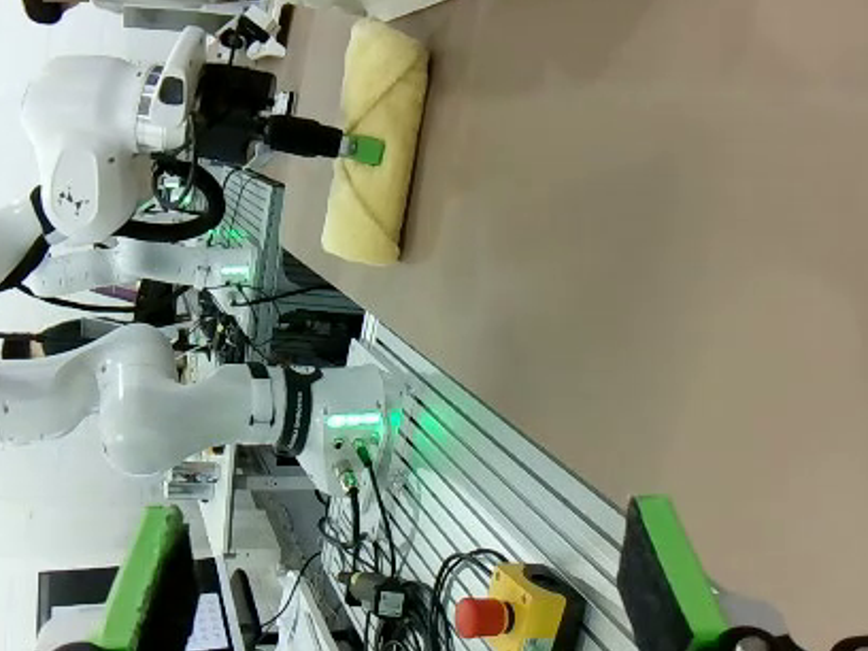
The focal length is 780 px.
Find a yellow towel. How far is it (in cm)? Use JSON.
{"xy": [386, 60], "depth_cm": 66.6}
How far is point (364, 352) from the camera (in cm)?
118.7
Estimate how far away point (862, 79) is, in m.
0.279
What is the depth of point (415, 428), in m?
1.006
